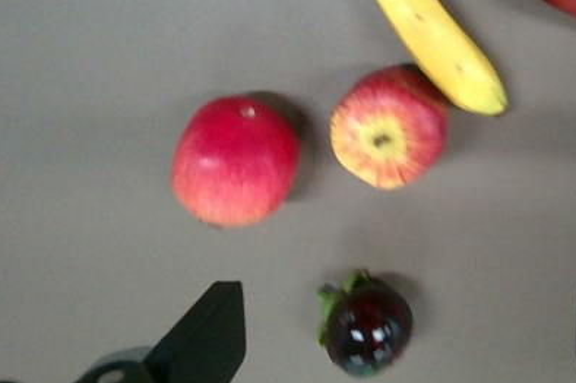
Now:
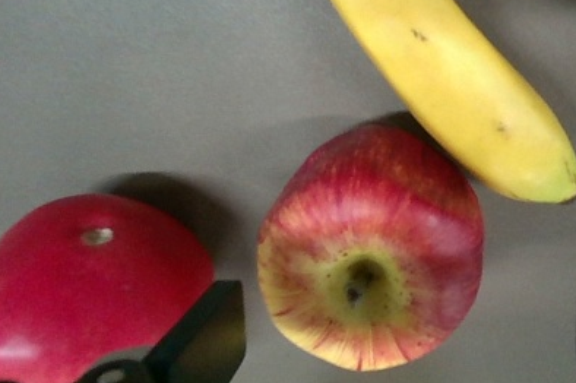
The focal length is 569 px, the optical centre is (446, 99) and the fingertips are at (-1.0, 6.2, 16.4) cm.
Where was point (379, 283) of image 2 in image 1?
[391, 140]
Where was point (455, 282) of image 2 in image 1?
[429, 140]
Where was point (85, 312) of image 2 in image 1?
[243, 147]
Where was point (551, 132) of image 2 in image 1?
[487, 72]
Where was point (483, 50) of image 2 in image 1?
[453, 27]
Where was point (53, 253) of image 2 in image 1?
[226, 117]
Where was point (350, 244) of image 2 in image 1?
[378, 117]
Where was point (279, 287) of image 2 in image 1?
[342, 136]
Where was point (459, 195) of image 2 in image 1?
[435, 100]
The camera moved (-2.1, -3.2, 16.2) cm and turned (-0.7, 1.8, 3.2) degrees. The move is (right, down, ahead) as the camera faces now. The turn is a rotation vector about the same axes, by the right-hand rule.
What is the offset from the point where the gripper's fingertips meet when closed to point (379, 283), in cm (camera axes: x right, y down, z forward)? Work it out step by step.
Same point in image 1: (391, 140)
Lens distortion: small
With the camera's turn undone = (391, 140) rotated by (0.7, -1.8, -3.2) degrees = (375, 137)
Shift in y = 137 - 283 = -146 px
Pixels from centre = 137 - 99 = 38 px
Depth = (focal length * move down - pixels from centre * move ahead) / shift = (569 * (-3.2) - 38 * 16.2) / (-146) = (-1820.8 - 615.6) / (-146) = -2436.4 / (-146) = 16.7 cm
Right of the camera = (x - centre x) * depth / focal length = (379 - 446) * 16.7 / 569 = -2.0 cm
Down from the camera = (y - centre y) * depth / focal length = (283 - 99) * 16.7 / 569 = 5.4 cm
Offset = (right, down, depth) - fingertips = (-2.0, 5.4, 16.7) - (-1.0, 6.2, 16.4) = (-1.0, -0.8, 0.3) cm
Between the fingers? yes
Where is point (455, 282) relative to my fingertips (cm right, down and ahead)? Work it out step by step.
Same point in image 1: (429, 140)
Lens distortion: small
With the camera's turn undone = (429, 140) rotated by (0.7, -1.8, -3.2) degrees = (413, 134)
Shift in y = 134 - 282 = -148 px
Pixels from centre = 134 - 99 = 35 px
Depth = (focal length * move down - pixels from centre * move ahead) / shift = (569 * (-3.2) - 35 * 16.2) / (-148) = (-1820.8 - 567) / (-148) = -2387.8 / (-148) = 16.1 cm
Right of the camera = (x - centre x) * depth / focal length = (455 - 446) * 16.1 / 569 = 0.3 cm
Down from the camera = (y - centre y) * depth / focal length = (282 - 99) * 16.1 / 569 = 5.2 cm
Offset = (right, down, depth) - fingertips = (0.3, 5.2, 16.1) - (-1.0, 6.2, 16.4) = (1.3, -1.0, -0.3) cm
Between the fingers? maybe
